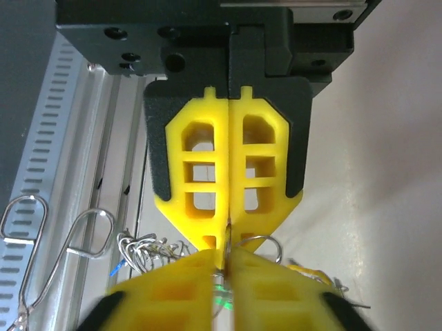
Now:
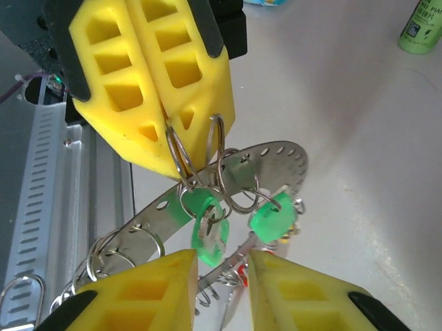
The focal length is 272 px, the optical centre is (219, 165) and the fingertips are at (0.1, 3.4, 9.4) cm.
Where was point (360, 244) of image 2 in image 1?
[346, 260]
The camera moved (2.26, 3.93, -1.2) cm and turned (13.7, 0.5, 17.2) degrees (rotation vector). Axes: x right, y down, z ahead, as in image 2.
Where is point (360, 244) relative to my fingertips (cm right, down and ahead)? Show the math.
Match in image 1: (346, 260)
Lens distortion: small
Corrected for the turn = (346, 260) rotated by (-13.7, -0.5, -17.2) degrees = (391, 291)
Shift in y = 291 - 244 = 47 px
Pixels from centre = 291 - 165 = 126 px
Depth = (focal length × move down - pixels from centre × move ahead) / shift = (272 × 3.93 - 126 × (-1.2)) / 47 = (1068.96 - (-151.2)) / 47 = 1220.16 / 47 = 26.0 cm
Right of the camera = (x - centre x) × depth / focal length = (360 - 219) × 26.0 / 272 = 13.5 cm
Down from the camera = (y - centre y) × depth / focal length = (244 - 165) × 26.0 / 272 = 7.6 cm
From the fingertips = (right, down, depth) - fingertips = (13.5, 7.6, 26.0) - (0.1, 3.4, 9.4) = (13.4, 4.2, 16.6) cm
If I closed now, would that point be between the fingertips? no
